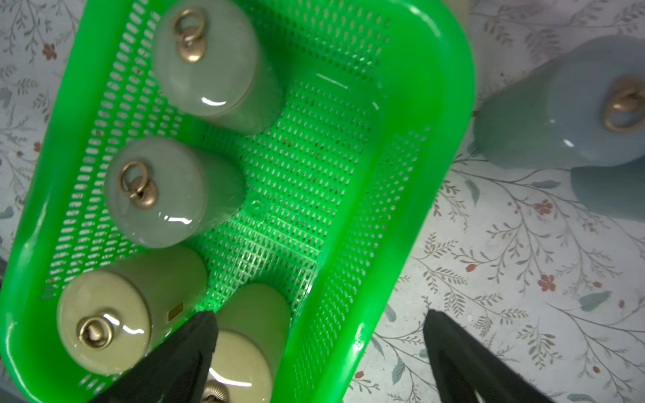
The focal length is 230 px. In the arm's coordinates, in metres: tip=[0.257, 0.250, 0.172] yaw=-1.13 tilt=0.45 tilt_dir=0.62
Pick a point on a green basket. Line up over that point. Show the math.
Green basket: pixel (436, 157)
Spot straight below the gripper: (332, 242)
Error right in the picture ~ 0.072 m
Error up in the picture ~ 0.075 m
Picture right, in the arm's axes = (cos(yaw), sin(yaw)) = (cos(-1.13), sin(-1.13)) = (0.427, -0.904)
Picture up, in the arm's axes = (-sin(yaw), cos(yaw)) = (0.904, 0.427)
Move = error right * picture right + error up * picture up = 0.072 * (0.427, -0.904) + 0.075 * (0.904, 0.427) = (0.099, -0.033) m
New position = tip + move = (0.257, 0.250) + (0.099, -0.033) = (0.356, 0.217) m
Distance to move = sqrt(0.099**2 + (-0.033)**2) = 0.104 m
Lined up already (within 0.02 m)? 0.104 >= 0.02, so no
